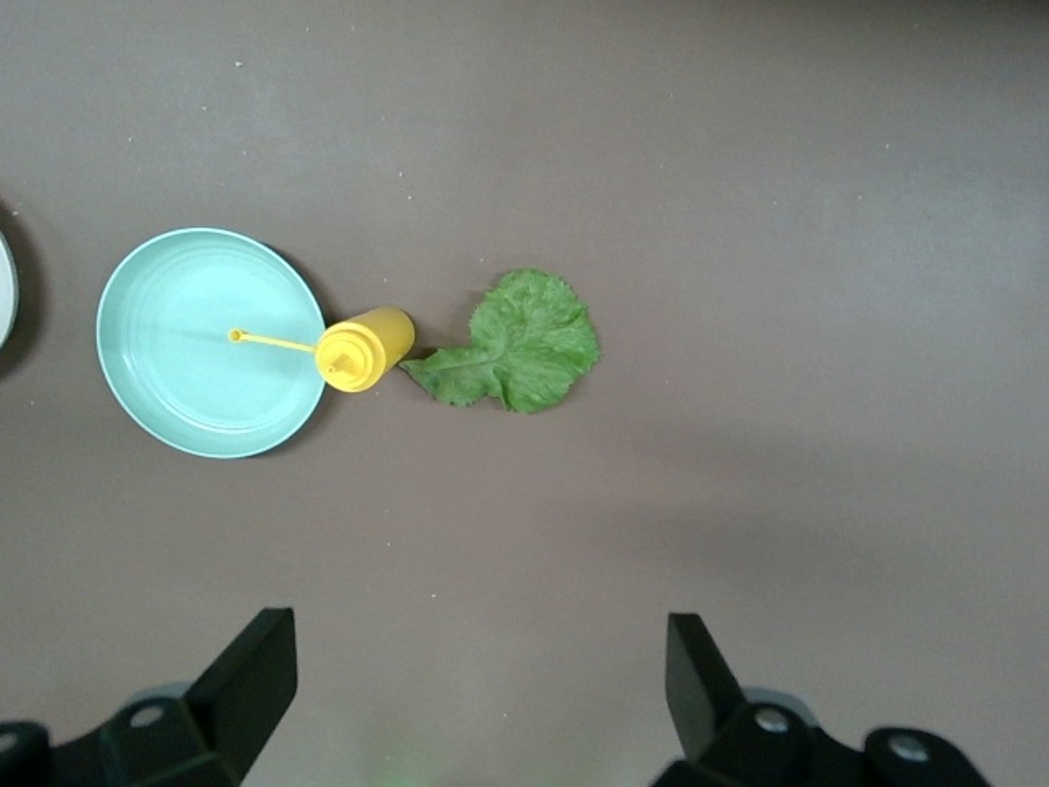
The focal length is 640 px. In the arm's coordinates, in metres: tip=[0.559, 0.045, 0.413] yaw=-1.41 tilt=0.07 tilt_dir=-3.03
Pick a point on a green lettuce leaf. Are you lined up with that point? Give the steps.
Green lettuce leaf: at (533, 340)
Going straight down, the gripper lands at: (512, 381)
Offset right in the image ≈ 0.019 m
Offset up in the image ≈ 0.035 m
Image right, in the arm's axes = (cos(yaw), sin(yaw)) = (cos(-1.41), sin(-1.41)) = (0.160, -0.987)
Image up, in the arm's axes = (-sin(yaw), cos(yaw)) = (0.987, 0.160)
Move = offset right × image right + offset up × image up = 0.019 × (0.160, -0.987) + 0.035 × (0.987, 0.160) = (0.038, -0.013) m
Goal = tip + move = (0.559, 0.045) + (0.038, -0.013) = (0.597, 0.032) m
Distance to move = √(0.038² + (-0.013)²) = 0.040 m
Lined up (within 0.02 m)? 0.040 ≥ 0.02, so no
